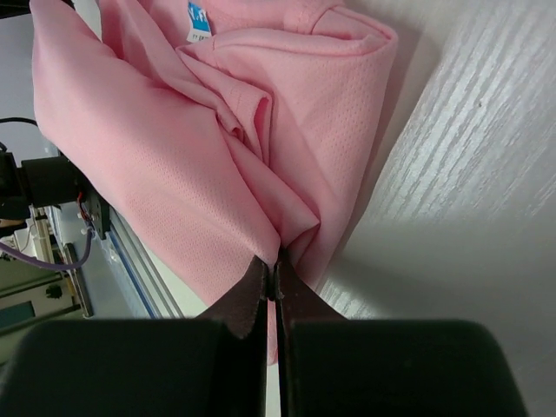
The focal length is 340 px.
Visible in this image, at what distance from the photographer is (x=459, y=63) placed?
0.09m

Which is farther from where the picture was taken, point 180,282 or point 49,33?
point 180,282

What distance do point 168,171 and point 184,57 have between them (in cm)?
6.6

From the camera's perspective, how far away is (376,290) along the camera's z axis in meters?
0.12

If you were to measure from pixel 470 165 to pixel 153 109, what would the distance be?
138mm

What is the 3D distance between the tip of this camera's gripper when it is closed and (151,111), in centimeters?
9.0

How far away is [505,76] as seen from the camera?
0.08 meters

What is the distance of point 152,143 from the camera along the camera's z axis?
15.3cm

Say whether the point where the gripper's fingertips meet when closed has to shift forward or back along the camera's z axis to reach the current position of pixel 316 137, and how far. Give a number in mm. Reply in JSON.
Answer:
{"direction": "back", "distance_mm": 26}

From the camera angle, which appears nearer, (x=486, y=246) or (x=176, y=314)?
(x=486, y=246)

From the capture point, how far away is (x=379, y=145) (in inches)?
4.30

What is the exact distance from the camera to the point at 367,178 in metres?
0.12

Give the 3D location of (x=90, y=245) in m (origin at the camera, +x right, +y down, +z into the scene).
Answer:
(-0.278, 0.054, 0.506)

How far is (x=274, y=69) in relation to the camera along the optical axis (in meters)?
0.13

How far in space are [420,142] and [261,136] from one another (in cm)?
7.1

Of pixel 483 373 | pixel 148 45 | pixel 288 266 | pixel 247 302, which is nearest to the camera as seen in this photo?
pixel 483 373

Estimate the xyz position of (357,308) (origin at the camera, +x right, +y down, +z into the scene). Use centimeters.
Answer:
(3.2, 3.9, 13.2)

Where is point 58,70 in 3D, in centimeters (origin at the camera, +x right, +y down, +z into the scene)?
(-12.1, -7.7, 18.7)

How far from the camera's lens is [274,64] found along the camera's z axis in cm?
12.9

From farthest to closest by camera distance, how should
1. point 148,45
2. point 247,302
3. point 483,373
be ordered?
point 148,45 → point 247,302 → point 483,373

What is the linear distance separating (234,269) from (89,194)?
13.99 inches

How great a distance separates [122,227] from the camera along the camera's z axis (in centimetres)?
37.7

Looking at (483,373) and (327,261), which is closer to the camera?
(483,373)

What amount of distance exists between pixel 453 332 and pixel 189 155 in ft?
0.43

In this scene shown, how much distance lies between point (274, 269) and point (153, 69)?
0.13m

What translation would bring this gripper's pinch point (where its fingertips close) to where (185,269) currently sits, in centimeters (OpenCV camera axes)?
(-4.3, 0.9, 2.1)

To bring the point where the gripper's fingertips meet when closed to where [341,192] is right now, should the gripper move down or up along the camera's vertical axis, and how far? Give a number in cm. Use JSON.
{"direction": "up", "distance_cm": 2.7}
